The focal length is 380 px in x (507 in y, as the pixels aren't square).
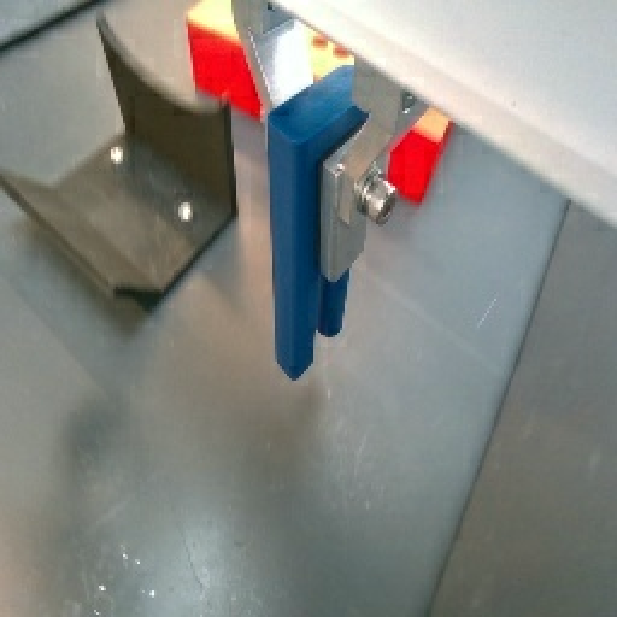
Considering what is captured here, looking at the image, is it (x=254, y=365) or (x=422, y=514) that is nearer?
(x=422, y=514)

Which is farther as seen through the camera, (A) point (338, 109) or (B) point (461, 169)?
(B) point (461, 169)

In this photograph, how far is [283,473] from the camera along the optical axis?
207 mm

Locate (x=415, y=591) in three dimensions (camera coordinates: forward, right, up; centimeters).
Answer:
(18.6, 5.7, -10.6)

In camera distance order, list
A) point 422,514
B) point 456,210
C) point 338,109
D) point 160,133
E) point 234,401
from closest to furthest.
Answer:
point 338,109, point 422,514, point 234,401, point 160,133, point 456,210

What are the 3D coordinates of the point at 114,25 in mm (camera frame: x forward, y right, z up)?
(399, -200, 228)

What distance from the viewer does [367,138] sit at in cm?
10.4

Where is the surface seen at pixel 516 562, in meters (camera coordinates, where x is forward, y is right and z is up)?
(0.166, 0.096, -0.085)

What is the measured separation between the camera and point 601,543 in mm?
151

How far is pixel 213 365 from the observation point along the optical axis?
0.233m

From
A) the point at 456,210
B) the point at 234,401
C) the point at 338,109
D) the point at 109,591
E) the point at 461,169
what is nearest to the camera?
the point at 338,109

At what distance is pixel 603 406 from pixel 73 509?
0.891 ft

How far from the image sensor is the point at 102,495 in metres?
0.197

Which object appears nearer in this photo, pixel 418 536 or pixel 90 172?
pixel 418 536

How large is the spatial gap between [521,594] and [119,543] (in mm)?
187

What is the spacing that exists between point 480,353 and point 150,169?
0.867 ft

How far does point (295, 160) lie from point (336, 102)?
2.2cm

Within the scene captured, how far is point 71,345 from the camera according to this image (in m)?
0.233

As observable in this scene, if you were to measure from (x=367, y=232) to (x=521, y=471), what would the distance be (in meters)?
0.158

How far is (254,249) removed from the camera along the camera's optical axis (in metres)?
0.276

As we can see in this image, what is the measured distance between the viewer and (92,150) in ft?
1.021

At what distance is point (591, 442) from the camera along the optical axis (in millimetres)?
178

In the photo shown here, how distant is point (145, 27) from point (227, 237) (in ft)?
0.816
